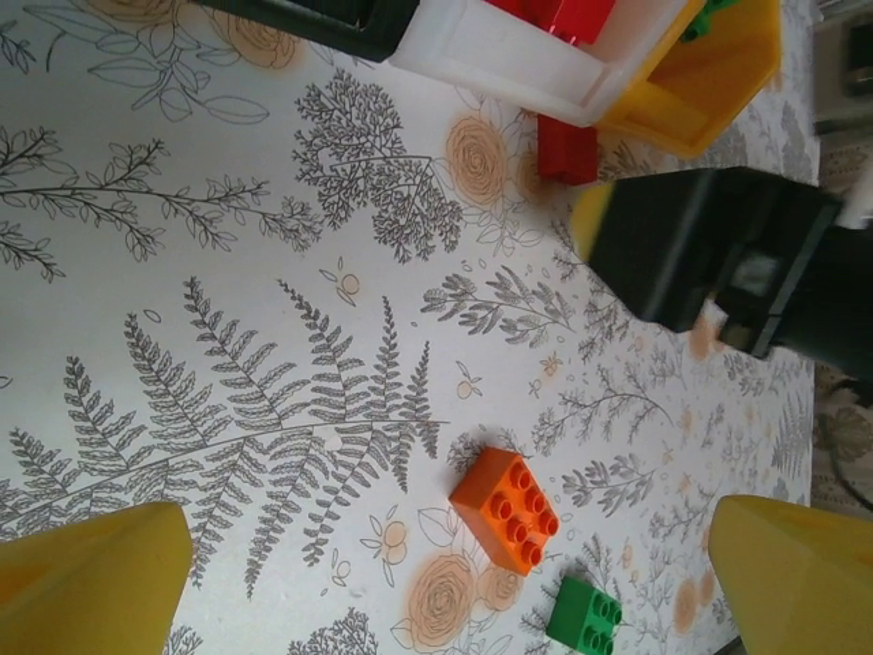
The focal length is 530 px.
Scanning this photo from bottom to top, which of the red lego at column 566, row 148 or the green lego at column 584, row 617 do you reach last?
the red lego

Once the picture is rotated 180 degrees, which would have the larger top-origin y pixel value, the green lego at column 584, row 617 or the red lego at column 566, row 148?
the red lego

